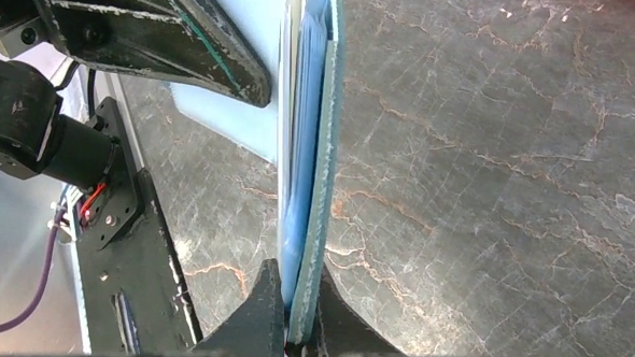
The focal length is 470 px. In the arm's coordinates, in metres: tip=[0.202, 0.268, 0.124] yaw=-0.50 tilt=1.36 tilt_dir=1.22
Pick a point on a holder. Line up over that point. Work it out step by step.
Holder: pixel (311, 118)
Where the gripper would land: (432, 326)
Offset right in the picture ≈ 0.043 m (measured in the arm's xy plane; from this camera angle, the point appears left of the landing spot)
Offset up in the picture ≈ 0.010 m
Picture right, in the arm's axes = (cos(yaw), sin(yaw)) = (cos(-0.50), sin(-0.50)) = (0.878, -0.479)
Picture up, in the arm's axes = (-sin(yaw), cos(yaw)) = (0.479, 0.878)
Move = offset right · picture right + offset up · picture up = 0.043 · (0.878, -0.479) + 0.010 · (0.479, 0.878) = (0.043, -0.012) m
Target = tip + move = (0.202, 0.268) + (0.043, -0.012) = (0.245, 0.256) m
Length of the move = √(0.043² + (-0.012)²) = 0.045 m
Lined up already (within 0.02 m)? 0.045 ≥ 0.02, so no
